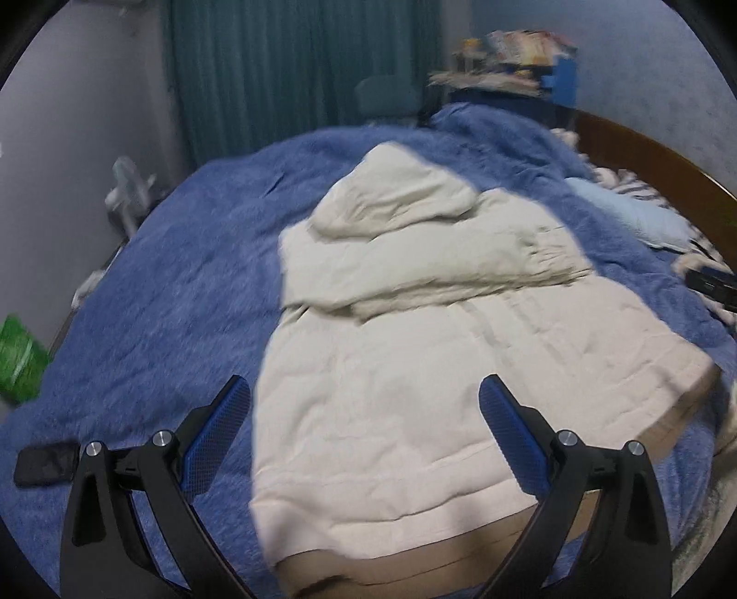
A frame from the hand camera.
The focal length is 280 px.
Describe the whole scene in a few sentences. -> A large piece of cream-coloured fabric, partly folded at its far end, lies on a bed with a blue cover. Two black gripper fingers with blue pads reach in from the bottom of the view. Behind the bed are a teal curtain, a chair and a cluttered surface with books or papers.
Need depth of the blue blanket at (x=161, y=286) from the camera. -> 16.2 inches
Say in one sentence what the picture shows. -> A gripper with blue-padded fingers is held over a cream cloth spread on a blue-covered bed.
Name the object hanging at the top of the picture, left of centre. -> It is a teal curtain.
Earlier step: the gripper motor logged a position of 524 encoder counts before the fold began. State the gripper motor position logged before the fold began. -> 524 encoder counts
